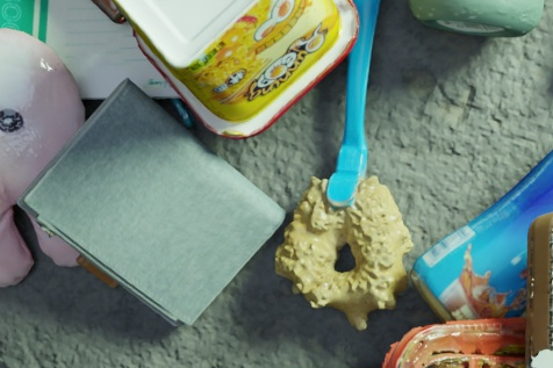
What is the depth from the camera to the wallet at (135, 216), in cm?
65.1
